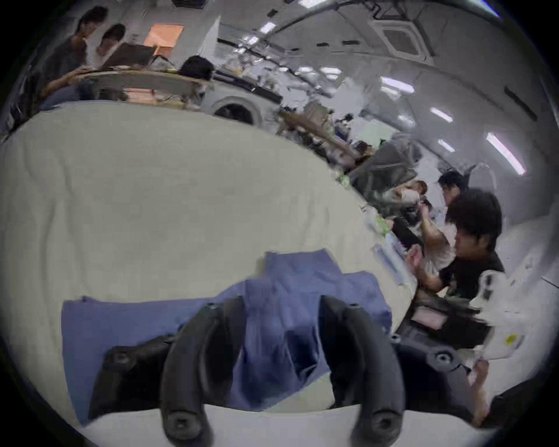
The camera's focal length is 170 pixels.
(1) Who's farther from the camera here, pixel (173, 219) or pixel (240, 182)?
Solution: Pixel (240, 182)
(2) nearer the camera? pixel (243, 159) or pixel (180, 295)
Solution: Pixel (180, 295)
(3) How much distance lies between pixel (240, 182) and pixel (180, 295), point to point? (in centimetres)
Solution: Approximately 27.3 cm
